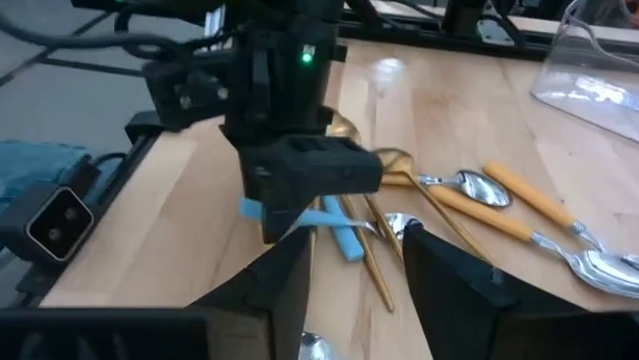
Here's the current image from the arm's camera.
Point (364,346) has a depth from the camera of 225 mm.
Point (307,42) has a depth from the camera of 194 mm.
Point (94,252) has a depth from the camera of 264 mm.
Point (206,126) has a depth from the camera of 376 mm.
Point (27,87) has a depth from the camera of 1703 mm.
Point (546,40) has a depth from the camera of 537 mm.
